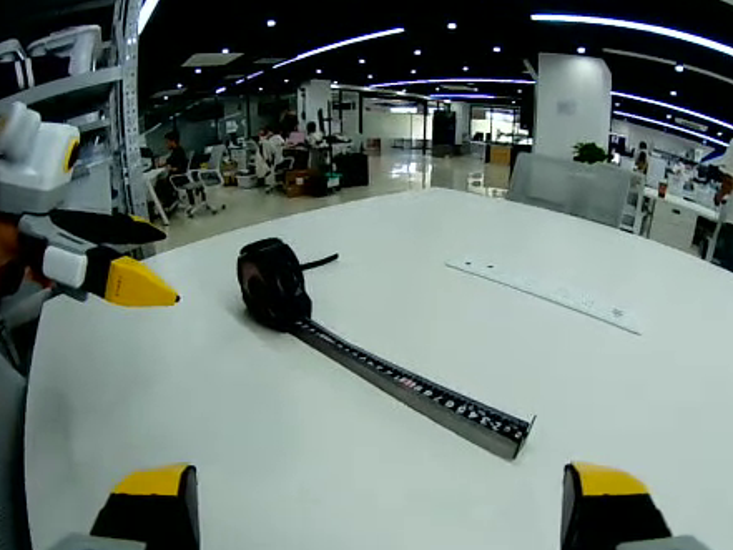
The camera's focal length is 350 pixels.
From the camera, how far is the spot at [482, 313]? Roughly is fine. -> 38 cm
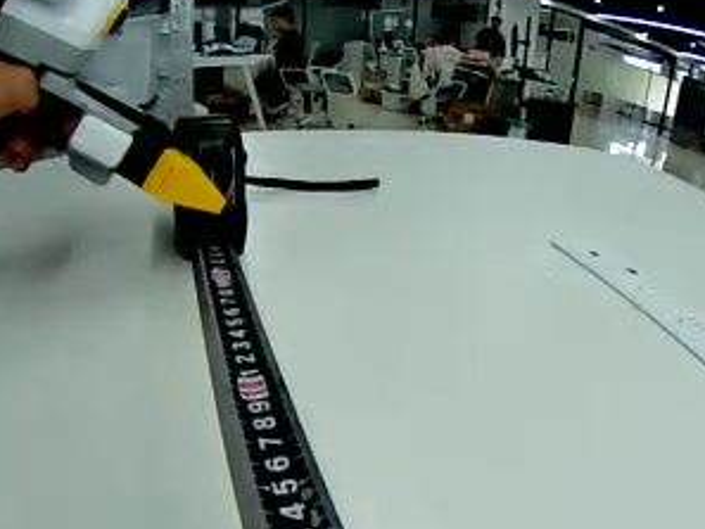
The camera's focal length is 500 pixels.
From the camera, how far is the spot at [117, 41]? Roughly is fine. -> 112 cm
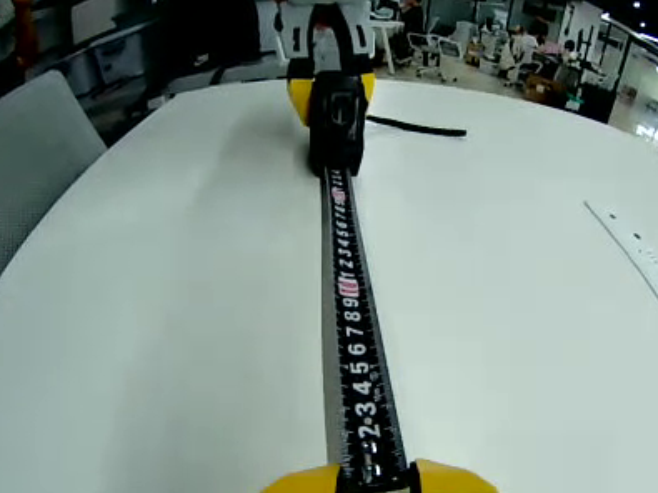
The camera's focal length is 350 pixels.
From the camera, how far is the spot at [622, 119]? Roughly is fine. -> 367 cm
